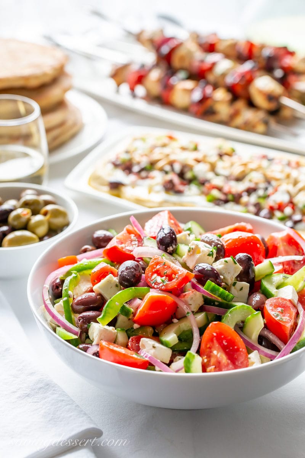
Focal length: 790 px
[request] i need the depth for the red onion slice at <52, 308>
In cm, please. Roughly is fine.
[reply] 61 cm
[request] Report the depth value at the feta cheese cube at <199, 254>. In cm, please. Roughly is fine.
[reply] 61 cm
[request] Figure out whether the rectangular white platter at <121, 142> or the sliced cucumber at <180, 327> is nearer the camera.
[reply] the sliced cucumber
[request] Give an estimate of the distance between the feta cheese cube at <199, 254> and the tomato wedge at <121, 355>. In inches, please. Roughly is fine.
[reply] 4 in
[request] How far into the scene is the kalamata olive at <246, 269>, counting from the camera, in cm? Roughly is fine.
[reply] 61 cm
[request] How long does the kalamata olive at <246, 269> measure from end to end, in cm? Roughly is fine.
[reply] 3 cm
